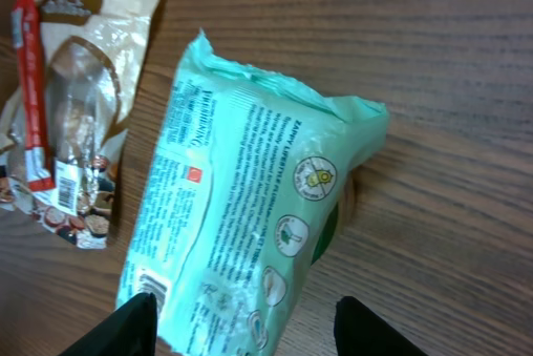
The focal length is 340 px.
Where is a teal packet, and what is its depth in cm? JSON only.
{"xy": [264, 142], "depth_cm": 10.4}
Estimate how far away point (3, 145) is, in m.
0.308
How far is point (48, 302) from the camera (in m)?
0.332
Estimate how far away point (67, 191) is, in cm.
26.4
